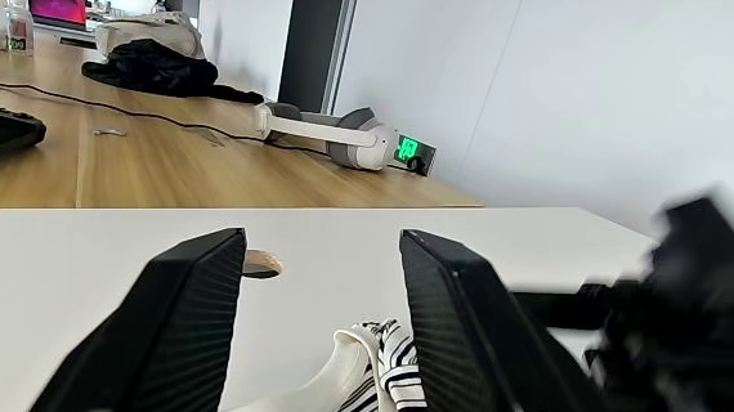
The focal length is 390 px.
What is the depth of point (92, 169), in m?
0.475
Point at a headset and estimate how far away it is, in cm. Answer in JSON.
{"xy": [361, 142], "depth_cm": 75.0}
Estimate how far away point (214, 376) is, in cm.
7.9
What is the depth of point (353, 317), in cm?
31.1
